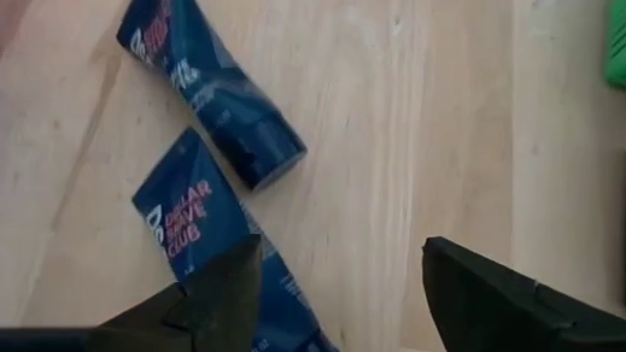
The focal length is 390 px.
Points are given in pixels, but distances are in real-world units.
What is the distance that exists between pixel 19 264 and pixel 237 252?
0.326ft

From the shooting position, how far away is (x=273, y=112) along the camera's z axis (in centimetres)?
14.9

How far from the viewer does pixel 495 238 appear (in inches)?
6.86

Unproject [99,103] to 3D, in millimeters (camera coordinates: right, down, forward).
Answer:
(-90, -31, 161)

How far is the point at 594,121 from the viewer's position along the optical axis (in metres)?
0.21

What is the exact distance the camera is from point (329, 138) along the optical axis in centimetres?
17.5

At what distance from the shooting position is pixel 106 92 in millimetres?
163

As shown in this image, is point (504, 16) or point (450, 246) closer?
point (450, 246)

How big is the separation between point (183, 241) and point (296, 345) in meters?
0.05

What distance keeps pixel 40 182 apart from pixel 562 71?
257 millimetres

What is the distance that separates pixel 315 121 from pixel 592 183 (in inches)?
5.52

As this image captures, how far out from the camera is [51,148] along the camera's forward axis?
151mm

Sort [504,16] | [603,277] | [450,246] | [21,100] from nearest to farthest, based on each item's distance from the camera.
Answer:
[450,246] → [21,100] → [603,277] → [504,16]

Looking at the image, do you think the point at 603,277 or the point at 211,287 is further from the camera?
the point at 603,277

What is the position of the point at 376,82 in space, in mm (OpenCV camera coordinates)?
(31, -45, 190)

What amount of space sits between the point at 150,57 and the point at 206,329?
0.12m

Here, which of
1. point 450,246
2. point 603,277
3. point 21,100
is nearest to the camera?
point 450,246

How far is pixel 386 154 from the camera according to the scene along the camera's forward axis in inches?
7.00

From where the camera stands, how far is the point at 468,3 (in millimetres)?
219

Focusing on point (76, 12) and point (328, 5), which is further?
point (328, 5)

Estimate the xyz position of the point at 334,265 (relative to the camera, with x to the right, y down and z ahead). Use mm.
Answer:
(9, 36, 157)

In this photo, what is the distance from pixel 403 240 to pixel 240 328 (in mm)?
100

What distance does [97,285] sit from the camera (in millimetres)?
138
